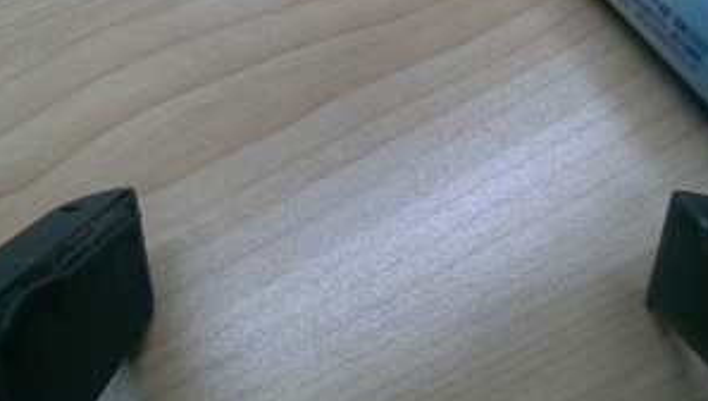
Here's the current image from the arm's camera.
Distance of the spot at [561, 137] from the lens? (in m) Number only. 0.114
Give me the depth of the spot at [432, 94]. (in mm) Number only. 118
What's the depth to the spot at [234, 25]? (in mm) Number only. 126
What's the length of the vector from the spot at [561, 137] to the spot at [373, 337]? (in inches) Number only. 2.4
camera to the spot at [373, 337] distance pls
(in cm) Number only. 9.6
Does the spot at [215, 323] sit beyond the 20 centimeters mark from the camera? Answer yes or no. No.
